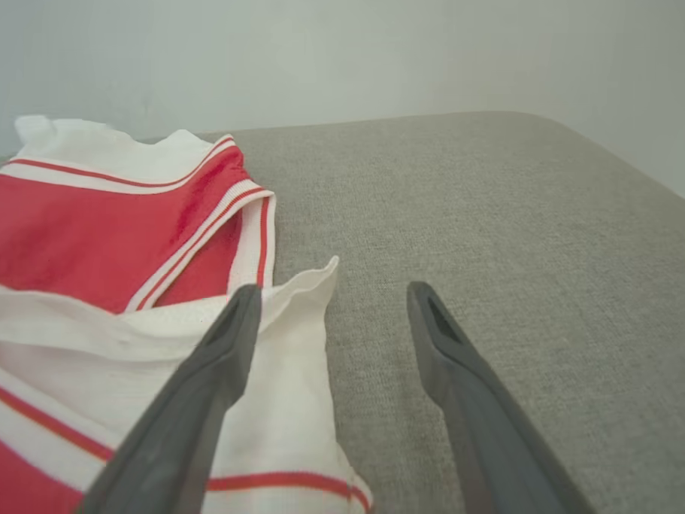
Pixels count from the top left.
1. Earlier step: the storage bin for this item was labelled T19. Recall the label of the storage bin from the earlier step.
The storage bin was labelled T19.
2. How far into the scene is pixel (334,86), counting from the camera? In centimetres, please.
Measured from the camera, pixel (334,86) is 52.1 centimeters away.
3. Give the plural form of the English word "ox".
Oxen
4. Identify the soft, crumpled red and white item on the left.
It is a piece of fabric with striped trim that looks like a sports jersey.
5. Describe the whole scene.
A red and white piece of fabric with striped trim, which looks like a sports garment, lies crumpled on the left side of a grey surface. Two dark gripper fingers reach in from the bottom, and a plain pale wall is behind. The right side of the surface is empty.
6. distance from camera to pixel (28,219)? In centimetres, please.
The distance from the camera to pixel (28,219) is 19.0 centimeters.
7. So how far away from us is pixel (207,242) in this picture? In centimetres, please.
The scene depth at pixel (207,242) is 19.2 centimeters.
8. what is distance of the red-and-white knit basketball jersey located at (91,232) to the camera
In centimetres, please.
From the lens, the red-and-white knit basketball jersey located at (91,232) is about 20.3 centimeters away.
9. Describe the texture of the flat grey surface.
Finely woven, fabric-like
